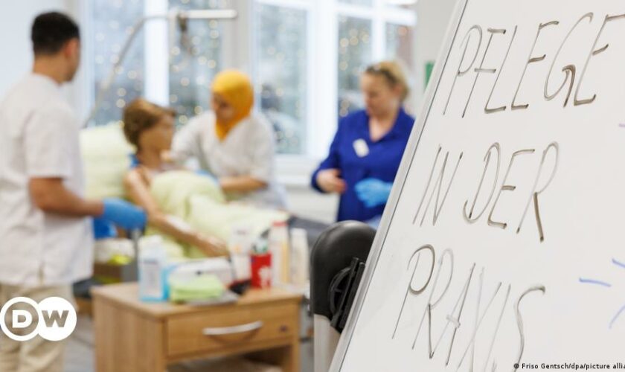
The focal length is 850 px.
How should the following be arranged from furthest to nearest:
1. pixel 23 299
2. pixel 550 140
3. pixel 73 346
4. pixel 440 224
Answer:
pixel 73 346 > pixel 23 299 > pixel 440 224 > pixel 550 140

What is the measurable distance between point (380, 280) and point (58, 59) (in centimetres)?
193

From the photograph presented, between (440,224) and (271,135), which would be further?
(271,135)

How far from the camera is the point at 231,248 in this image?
290 centimetres

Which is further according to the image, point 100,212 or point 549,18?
point 100,212

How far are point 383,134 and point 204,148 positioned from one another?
3.60 feet

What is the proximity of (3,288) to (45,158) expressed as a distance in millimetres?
431

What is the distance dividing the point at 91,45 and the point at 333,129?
176 centimetres

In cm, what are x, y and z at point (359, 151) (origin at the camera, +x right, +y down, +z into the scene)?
(19, -14, 337)

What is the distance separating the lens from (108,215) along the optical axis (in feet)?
10.0

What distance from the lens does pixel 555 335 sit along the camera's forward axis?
1.98ft

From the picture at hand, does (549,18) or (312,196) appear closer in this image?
(549,18)

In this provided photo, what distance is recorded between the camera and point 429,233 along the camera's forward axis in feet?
2.64

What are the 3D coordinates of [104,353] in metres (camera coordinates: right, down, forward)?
(-0.70, 0.57, 2.86)

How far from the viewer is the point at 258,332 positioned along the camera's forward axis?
2.74 meters

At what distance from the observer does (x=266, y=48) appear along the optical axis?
5.25 metres

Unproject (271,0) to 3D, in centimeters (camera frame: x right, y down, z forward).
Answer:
(-25, -113, 516)

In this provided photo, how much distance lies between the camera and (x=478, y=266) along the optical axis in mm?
713

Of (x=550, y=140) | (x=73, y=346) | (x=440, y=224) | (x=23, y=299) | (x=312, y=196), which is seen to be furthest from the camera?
(x=312, y=196)

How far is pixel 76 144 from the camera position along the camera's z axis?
2523 mm

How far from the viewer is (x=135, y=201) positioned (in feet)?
11.7

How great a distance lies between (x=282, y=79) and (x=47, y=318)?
2988 mm

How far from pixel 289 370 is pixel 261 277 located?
35cm
